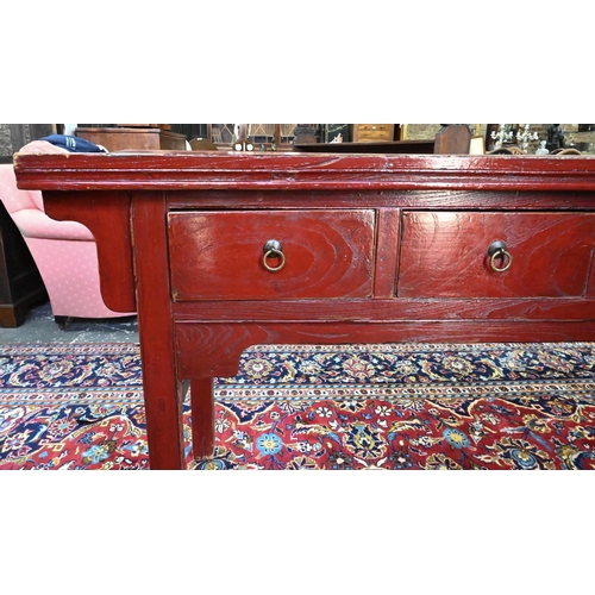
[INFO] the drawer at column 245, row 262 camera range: 1.41 m
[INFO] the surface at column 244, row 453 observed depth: 2.01 m
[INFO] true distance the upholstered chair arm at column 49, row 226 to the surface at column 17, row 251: 0.50 m
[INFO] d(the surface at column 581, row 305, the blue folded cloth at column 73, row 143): 2.53 m
